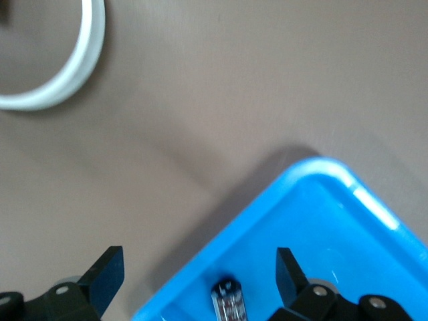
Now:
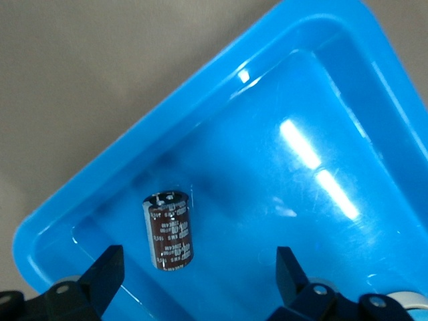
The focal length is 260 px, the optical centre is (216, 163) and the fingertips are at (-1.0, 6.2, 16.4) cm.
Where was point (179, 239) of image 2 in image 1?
[239, 318]
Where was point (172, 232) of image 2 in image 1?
[234, 314]
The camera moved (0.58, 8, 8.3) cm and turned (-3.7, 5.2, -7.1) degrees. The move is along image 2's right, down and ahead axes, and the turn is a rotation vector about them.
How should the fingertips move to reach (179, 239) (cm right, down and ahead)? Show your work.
Match in image 1: (239, 318)
Lens distortion: small
With the camera's turn undone = (239, 318) rotated by (3.7, -5.2, 7.1) degrees = (197, 296)
Parallax in y = 296 - 239 = 57 px
Pixels from centre = 296 - 163 = 133 px
Depth = (focal length × move down - pixels from centre × move ahead) / parallax = (260 × 8 - 133 × 8.3) / 57 = (2080 - 1103.9) / 57 = 976.1 / 57 = 17.1 cm
Right of the camera = (x - centre x) × depth / focal length = (179 - 216) × 17.1 / 260 = -2.4 cm
Down from the camera = (y - centre y) × depth / focal length = (239 - 163) × 17.1 / 260 = 5.0 cm
Offset = (right, down, depth) - fingertips = (-2.4, 5.0, 17.1) - (-1.0, 6.2, 16.4) = (-1.4, -1.2, 0.7) cm
If I closed now, would that point be between the fingertips? maybe
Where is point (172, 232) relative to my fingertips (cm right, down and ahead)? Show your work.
Match in image 1: (234, 314)
Lens distortion: small
With the camera's turn undone = (234, 314) rotated by (3.7, -5.2, 7.1) degrees = (193, 292)
Parallax in y = 292 - 232 = 60 px
Pixels from centre = 292 - 163 = 129 px
Depth = (focal length × move down - pixels from centre × move ahead) / parallax = (260 × 8 - 129 × 8.3) / 60 = (2080 - 1070.7) / 60 = 1009.3 / 60 = 16.8 cm
Right of the camera = (x - centre x) × depth / focal length = (172 - 216) × 16.8 / 260 = -2.8 cm
Down from the camera = (y - centre y) × depth / focal length = (232 - 163) × 16.8 / 260 = 4.5 cm
Offset = (right, down, depth) - fingertips = (-2.8, 4.5, 16.8) - (-1.0, 6.2, 16.4) = (-1.8, -1.7, 0.4) cm
If I closed now, would that point be between the fingertips? maybe
